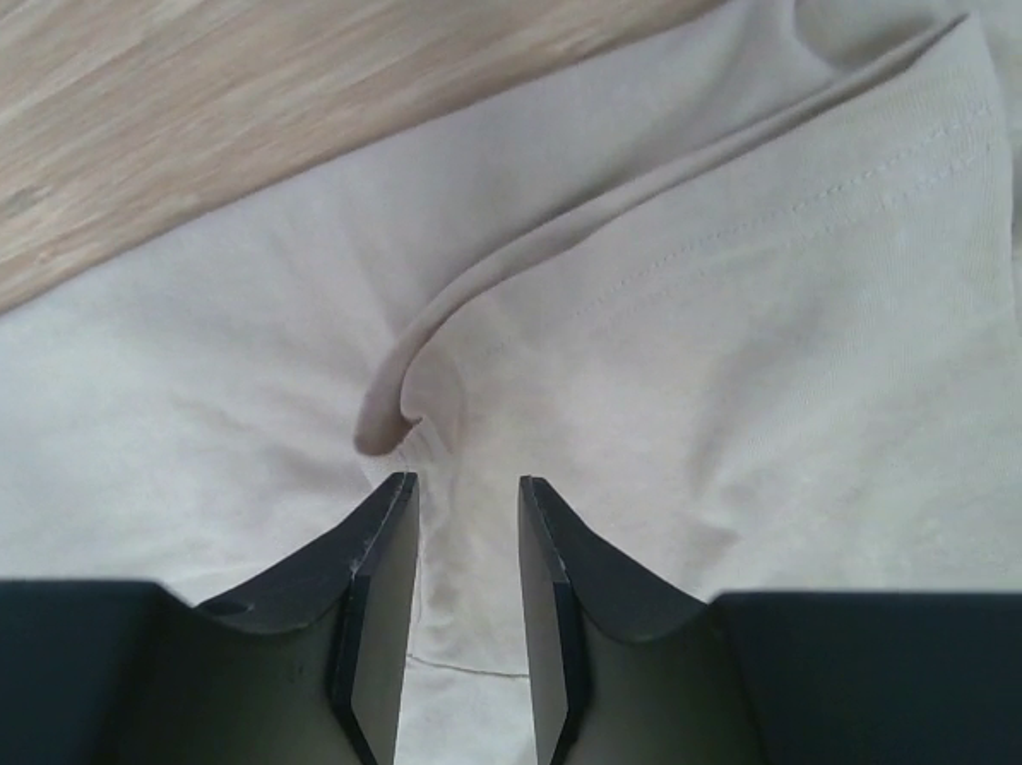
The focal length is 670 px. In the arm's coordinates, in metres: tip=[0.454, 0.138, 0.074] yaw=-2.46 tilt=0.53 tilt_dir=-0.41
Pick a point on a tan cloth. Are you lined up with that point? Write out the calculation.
Tan cloth: at (689, 281)
Spot straight below the gripper: (513, 406)
Offset right in the picture ≈ 0.044 m
Offset up in the picture ≈ 0.039 m
Picture right, in the arm's axes = (cos(yaw), sin(yaw)) = (cos(-2.46), sin(-2.46)) = (-0.777, -0.630)
Picture up, in the arm's axes = (-sin(yaw), cos(yaw)) = (0.630, -0.777)
Move = offset right * picture right + offset up * picture up = 0.044 * (-0.777, -0.630) + 0.039 * (0.630, -0.777) = (-0.010, -0.058) m
Goal = tip + move = (0.454, 0.138) + (-0.010, -0.058) = (0.444, 0.080) m
Distance to move = sqrt((-0.010)^2 + (-0.058)^2) = 0.059 m
Lined up (within 0.02 m)? 0.059 >= 0.02, so no
